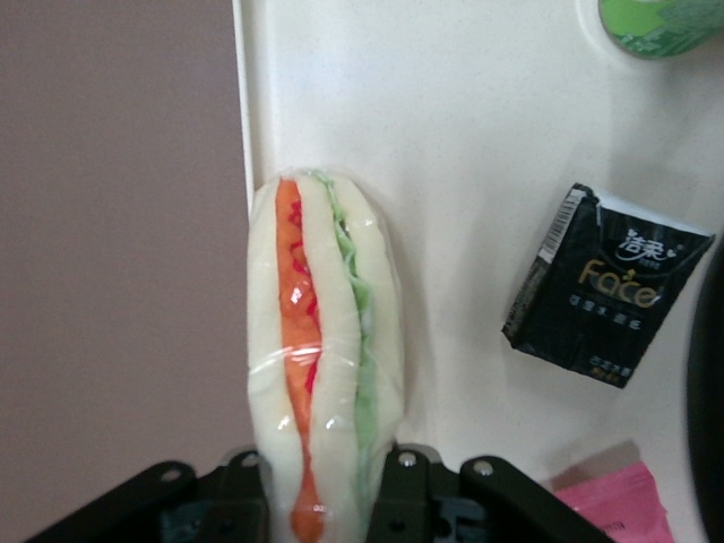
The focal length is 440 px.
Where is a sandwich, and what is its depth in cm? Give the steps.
Pixel: (321, 362)
Edge pixels: (248, 358), (403, 356)
Size in the image = √((403 − 248)² + (358 − 356)²) = 155 px
Physical size ≈ 4.6 cm
Distance = focal length × physical size / size in the image = 440 × 4.6 / 155 = 13.1 cm
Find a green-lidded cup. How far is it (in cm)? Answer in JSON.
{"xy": [662, 24], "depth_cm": 14.7}
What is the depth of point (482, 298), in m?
0.204
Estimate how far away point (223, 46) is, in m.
0.191
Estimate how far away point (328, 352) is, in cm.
12.3
